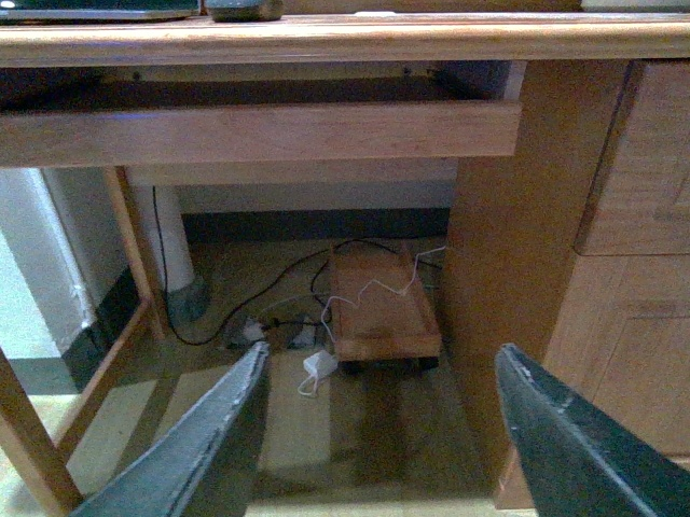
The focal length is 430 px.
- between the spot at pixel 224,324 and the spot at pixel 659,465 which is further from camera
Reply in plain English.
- Of the spot at pixel 224,324 and the spot at pixel 659,465, the one sitting further away is the spot at pixel 224,324.
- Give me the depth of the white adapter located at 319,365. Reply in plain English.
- The white adapter located at 319,365 has a depth from the camera of 1040mm.
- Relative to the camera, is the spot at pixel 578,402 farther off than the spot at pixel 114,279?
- No
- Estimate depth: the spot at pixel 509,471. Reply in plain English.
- Relative to the camera, the spot at pixel 509,471 sits at a depth of 705mm.
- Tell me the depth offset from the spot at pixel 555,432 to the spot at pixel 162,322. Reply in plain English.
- In this image, the spot at pixel 162,322 is behind the spot at pixel 555,432 by roughly 1102mm.
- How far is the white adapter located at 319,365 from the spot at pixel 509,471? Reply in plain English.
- Measured point to point, the white adapter located at 319,365 and the spot at pixel 509,471 are 482mm apart.
